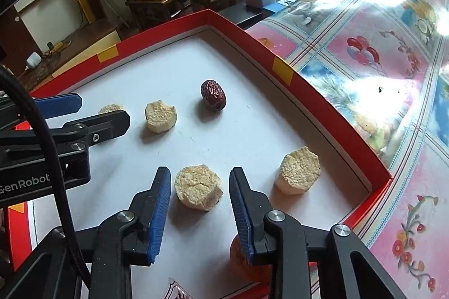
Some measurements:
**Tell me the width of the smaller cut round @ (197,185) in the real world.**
3.1 centimetres.

